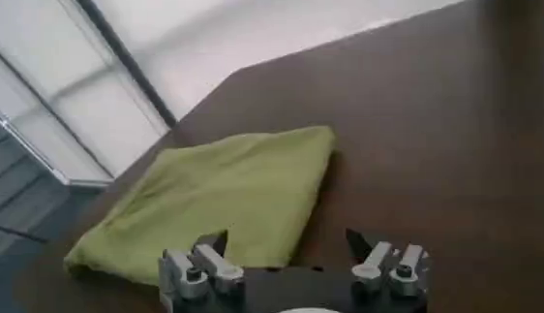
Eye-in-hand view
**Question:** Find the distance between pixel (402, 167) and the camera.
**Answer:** 29.8 centimetres

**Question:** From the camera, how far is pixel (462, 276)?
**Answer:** 18.9 centimetres

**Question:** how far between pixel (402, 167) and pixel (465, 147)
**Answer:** 5.6 centimetres

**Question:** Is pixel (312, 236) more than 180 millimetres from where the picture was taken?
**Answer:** yep

